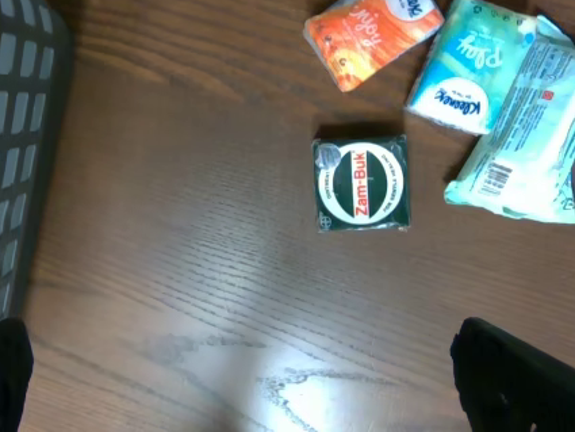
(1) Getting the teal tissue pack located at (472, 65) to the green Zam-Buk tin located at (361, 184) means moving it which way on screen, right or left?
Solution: left
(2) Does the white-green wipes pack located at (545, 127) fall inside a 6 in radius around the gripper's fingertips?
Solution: No
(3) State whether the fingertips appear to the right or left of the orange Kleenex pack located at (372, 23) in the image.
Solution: left
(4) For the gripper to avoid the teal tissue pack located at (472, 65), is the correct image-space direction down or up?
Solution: down
